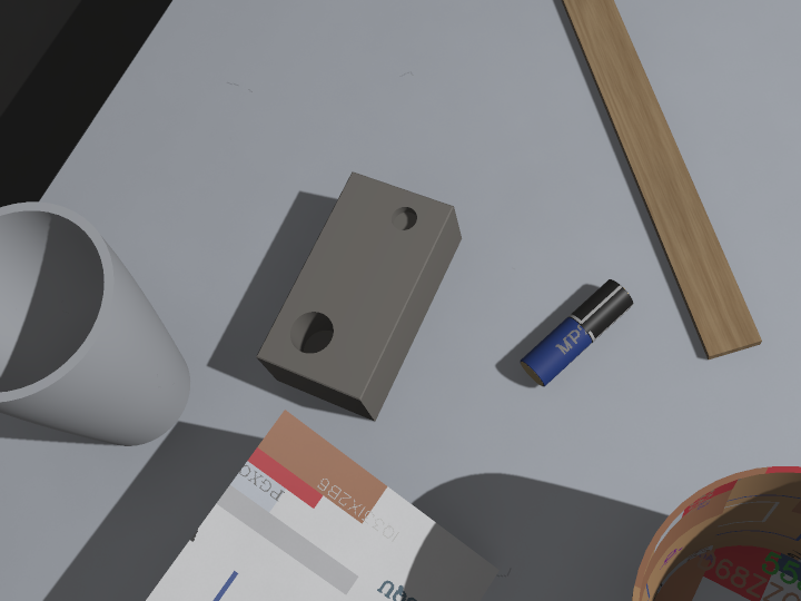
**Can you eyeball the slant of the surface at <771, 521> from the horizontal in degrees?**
84

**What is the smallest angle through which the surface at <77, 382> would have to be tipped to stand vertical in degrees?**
3

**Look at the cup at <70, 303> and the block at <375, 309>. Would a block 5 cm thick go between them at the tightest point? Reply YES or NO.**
NO

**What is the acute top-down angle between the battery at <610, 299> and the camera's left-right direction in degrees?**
41

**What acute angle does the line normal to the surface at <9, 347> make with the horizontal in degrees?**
7

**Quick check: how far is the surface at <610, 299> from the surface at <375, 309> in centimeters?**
9

